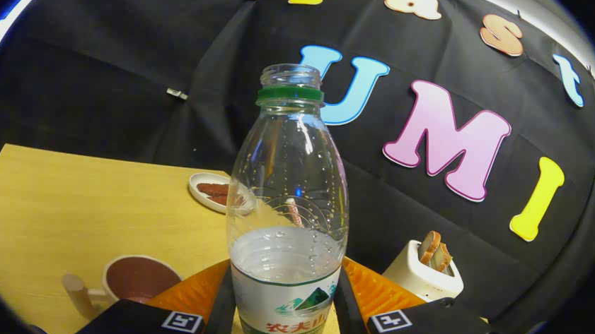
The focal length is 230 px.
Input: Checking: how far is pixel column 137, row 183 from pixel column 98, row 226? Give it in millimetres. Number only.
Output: 234
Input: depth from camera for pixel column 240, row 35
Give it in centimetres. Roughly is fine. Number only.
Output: 94
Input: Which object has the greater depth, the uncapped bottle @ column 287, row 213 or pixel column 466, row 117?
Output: pixel column 466, row 117
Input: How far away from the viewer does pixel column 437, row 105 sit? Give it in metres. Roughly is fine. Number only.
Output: 0.56
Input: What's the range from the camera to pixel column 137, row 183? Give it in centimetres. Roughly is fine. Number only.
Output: 50
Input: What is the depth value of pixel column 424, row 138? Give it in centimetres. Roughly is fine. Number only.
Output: 57
